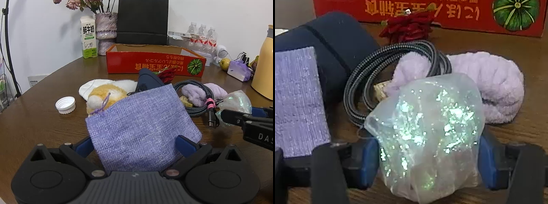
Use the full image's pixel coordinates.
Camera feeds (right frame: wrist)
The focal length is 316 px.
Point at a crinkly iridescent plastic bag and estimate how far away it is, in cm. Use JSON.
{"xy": [427, 130], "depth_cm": 12.3}
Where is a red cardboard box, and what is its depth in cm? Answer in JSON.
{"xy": [424, 1], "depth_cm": 39.9}
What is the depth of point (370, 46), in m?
0.301
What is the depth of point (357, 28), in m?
0.308
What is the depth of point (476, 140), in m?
0.123
